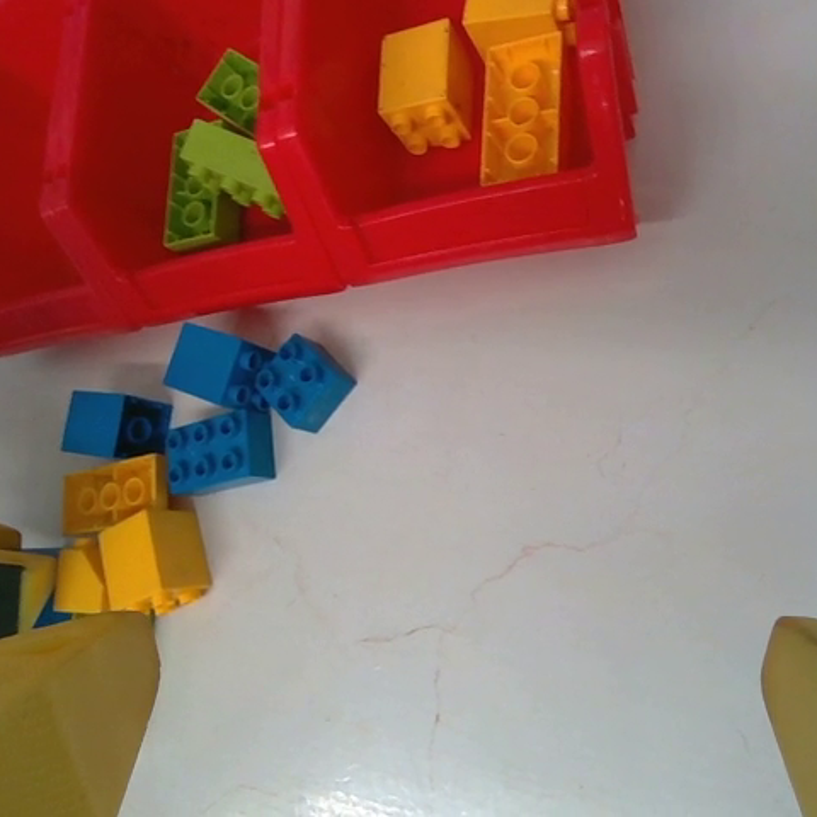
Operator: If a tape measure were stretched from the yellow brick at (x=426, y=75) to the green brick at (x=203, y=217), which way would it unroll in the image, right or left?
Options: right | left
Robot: left
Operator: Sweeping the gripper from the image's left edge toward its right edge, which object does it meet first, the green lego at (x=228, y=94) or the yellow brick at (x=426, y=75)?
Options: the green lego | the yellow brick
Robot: the green lego
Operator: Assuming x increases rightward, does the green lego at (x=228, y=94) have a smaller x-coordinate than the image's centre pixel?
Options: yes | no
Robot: yes
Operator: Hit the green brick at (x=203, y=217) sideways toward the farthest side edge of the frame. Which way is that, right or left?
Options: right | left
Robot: right
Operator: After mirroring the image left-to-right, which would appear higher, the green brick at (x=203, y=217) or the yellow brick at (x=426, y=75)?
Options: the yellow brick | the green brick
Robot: the yellow brick
